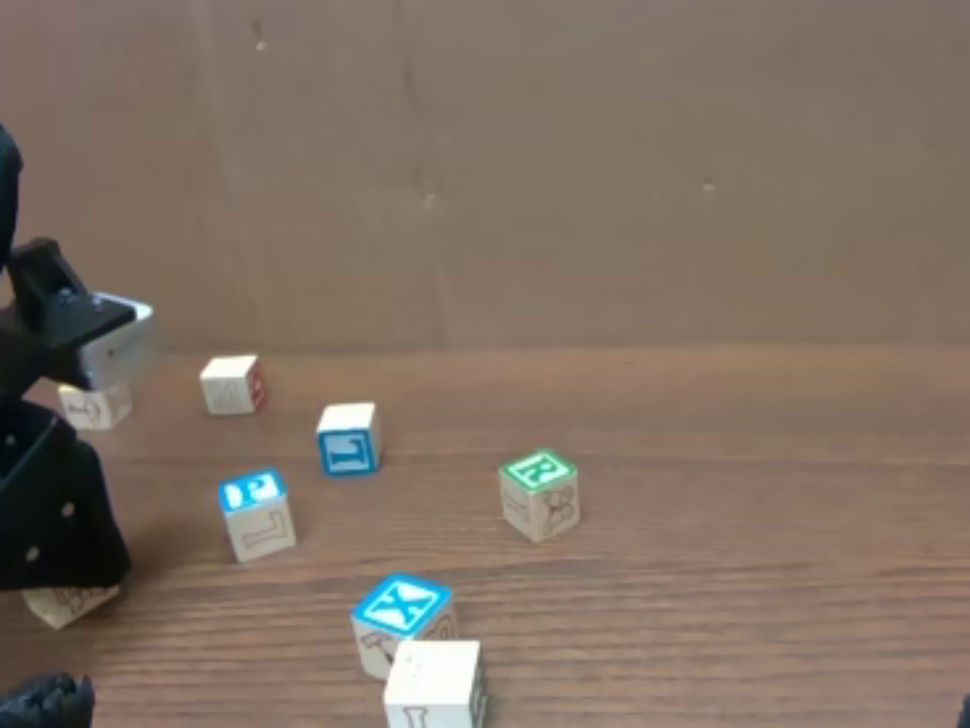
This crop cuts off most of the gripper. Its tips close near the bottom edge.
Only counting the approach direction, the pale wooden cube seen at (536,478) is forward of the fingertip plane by 29 centimetres.
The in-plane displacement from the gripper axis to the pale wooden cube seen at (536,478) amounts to 1 centimetre left and 13 centimetres down.
